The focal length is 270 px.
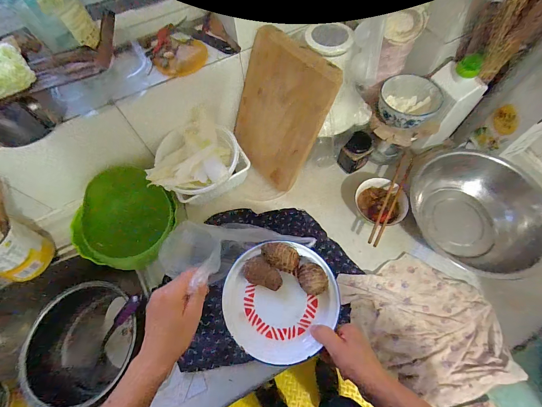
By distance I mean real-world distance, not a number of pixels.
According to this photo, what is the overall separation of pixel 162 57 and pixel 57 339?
65.2 centimetres

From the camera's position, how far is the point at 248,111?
0.59m

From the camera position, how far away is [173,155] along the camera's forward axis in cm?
57.2

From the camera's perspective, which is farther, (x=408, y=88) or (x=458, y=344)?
(x=408, y=88)

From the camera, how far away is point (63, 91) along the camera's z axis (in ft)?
1.48

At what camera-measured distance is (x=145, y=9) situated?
0.53 metres

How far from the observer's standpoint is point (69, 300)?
63.5 centimetres

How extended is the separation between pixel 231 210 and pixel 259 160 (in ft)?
0.44

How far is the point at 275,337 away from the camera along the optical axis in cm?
37.3

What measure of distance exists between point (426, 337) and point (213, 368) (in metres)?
0.40

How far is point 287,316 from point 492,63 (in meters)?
0.60

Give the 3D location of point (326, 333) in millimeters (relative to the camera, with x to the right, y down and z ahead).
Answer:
(72, 168, 352)

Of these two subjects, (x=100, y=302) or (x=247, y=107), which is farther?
(x=100, y=302)

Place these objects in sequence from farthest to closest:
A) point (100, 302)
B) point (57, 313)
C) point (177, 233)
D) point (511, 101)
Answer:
point (100, 302) → point (57, 313) → point (511, 101) → point (177, 233)

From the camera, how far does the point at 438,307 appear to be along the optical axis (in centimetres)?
53.2

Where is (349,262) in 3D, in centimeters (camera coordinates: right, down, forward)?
(16.7, 12.4, 57.3)

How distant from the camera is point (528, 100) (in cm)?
51.2

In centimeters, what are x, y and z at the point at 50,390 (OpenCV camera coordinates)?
(-47.4, 40.1, 58.2)

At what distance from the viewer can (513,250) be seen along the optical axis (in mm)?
566

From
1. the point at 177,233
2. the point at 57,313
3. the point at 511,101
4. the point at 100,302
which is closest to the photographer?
the point at 177,233

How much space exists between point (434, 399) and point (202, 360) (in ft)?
1.35

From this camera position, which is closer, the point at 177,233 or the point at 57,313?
the point at 177,233

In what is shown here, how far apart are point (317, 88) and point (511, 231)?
1.660ft
